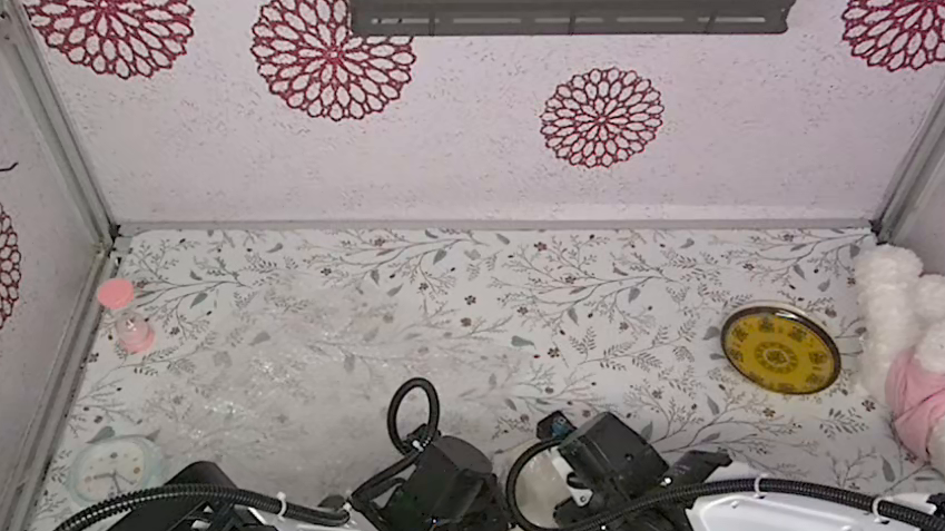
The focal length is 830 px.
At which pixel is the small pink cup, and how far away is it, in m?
(136, 335), 1.083 m
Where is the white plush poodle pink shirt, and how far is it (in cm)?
(919, 341), 93.8 cm
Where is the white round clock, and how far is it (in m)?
(101, 471), 0.950 m
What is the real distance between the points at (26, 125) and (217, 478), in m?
0.77
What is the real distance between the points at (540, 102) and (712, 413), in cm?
47.1
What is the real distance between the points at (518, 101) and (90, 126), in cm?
58.7
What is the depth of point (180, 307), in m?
1.15
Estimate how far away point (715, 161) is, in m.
1.21
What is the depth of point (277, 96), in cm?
110.8
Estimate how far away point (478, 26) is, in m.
0.91
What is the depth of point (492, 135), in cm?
116.9
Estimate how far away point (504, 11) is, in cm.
90.3
